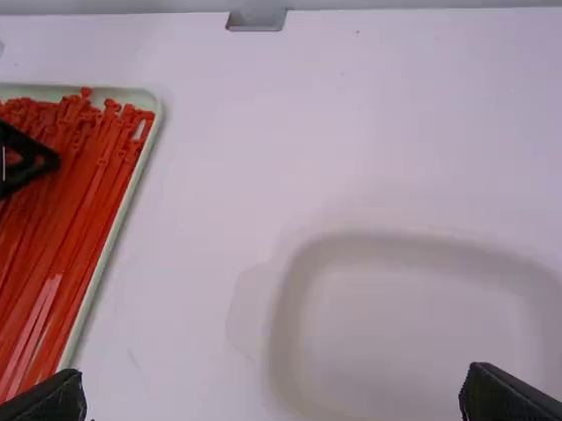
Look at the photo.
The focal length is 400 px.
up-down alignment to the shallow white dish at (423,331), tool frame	down by 4 inches
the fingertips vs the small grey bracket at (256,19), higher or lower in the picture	lower
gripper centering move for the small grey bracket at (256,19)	left by 1 inch and up by 4 inches
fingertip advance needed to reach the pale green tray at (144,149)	12 inches
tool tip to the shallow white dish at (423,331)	8 inches
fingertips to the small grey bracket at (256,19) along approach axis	17 inches
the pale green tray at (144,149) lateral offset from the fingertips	left by 5 inches
